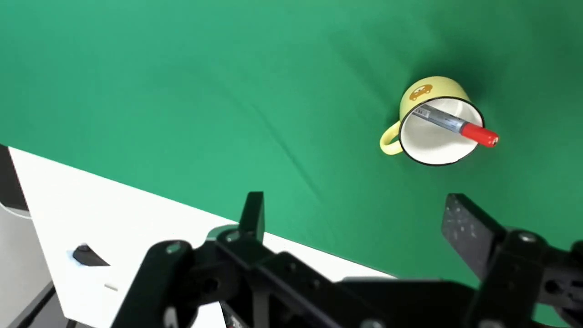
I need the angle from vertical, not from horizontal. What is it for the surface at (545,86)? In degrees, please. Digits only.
90

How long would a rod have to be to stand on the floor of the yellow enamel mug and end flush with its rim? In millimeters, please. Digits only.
80

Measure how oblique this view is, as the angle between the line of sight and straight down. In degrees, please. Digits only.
38

